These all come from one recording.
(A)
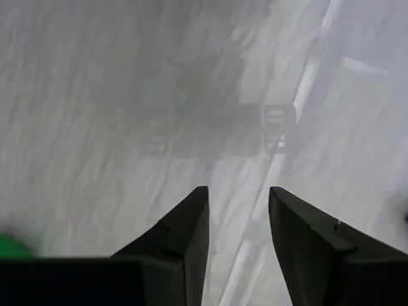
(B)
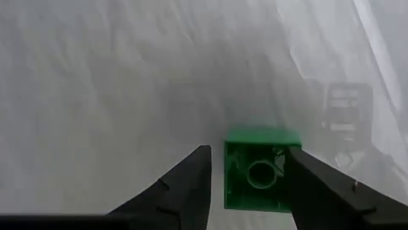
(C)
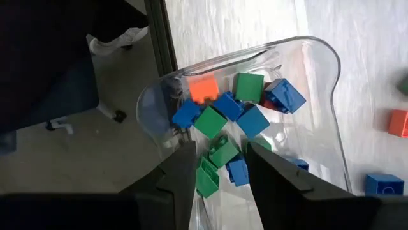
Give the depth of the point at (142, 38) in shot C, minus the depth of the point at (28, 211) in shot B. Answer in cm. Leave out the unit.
86.1
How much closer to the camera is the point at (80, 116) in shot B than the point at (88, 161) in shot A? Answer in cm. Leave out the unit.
2.7
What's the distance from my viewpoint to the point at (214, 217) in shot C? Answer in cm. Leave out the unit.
29.3
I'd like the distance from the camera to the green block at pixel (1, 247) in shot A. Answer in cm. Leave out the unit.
17.7
